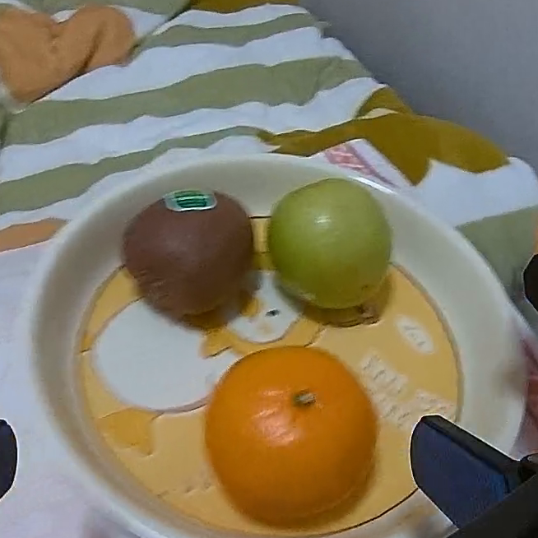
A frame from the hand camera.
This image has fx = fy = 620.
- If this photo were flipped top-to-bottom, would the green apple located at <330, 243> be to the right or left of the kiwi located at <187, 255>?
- Right.
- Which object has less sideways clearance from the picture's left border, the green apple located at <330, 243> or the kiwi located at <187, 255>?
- The kiwi.
